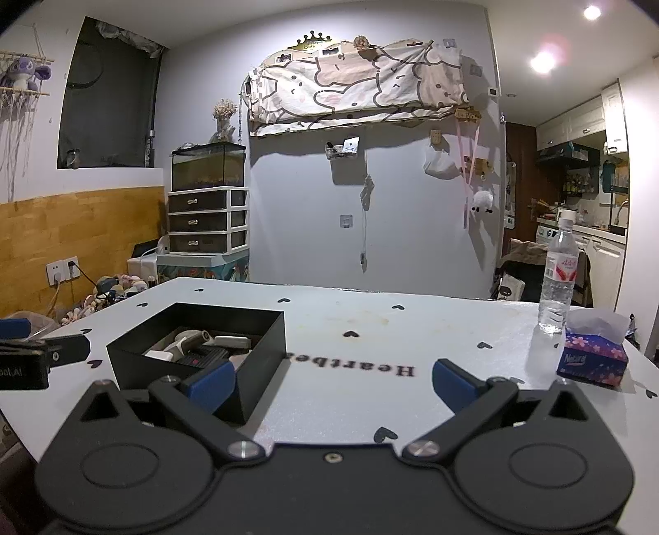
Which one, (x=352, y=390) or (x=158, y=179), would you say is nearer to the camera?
(x=352, y=390)

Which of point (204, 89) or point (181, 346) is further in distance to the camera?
point (204, 89)

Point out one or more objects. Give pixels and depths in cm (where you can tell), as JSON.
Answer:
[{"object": "box", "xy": [198, 362]}, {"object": "water bottle", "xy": [558, 280]}, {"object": "purple tissue pack", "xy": [593, 358], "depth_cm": 31.2}]

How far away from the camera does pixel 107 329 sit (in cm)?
48.2

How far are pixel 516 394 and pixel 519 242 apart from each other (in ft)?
3.979

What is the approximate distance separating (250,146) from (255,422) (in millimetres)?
1297

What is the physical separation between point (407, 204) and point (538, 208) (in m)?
2.407

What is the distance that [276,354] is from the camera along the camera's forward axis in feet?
1.324

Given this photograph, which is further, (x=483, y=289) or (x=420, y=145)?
(x=483, y=289)

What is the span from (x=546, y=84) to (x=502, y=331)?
2212 millimetres

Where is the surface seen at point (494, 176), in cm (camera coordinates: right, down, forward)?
(64.3, -44.6, 107.2)

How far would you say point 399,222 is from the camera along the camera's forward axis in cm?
123.0

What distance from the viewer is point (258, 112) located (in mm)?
1167

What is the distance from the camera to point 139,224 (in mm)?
1282

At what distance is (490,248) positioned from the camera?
3.822ft

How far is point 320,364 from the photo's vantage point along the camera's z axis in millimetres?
426

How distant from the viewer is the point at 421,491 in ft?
0.143

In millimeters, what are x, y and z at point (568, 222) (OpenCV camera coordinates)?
(443, -122, 455)
